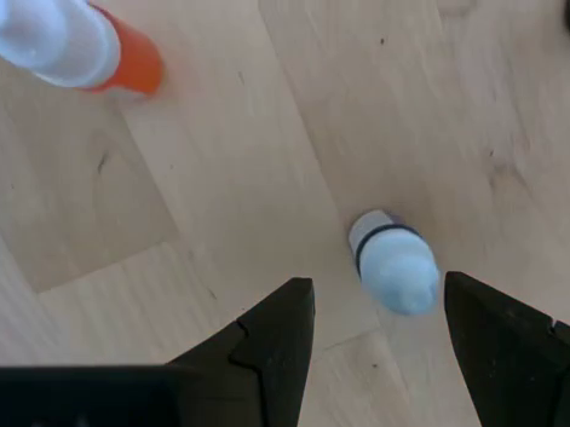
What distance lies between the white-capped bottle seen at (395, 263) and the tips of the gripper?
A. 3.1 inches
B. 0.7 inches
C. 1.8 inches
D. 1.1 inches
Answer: D
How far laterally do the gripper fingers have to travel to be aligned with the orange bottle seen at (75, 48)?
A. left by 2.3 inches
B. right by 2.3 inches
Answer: A
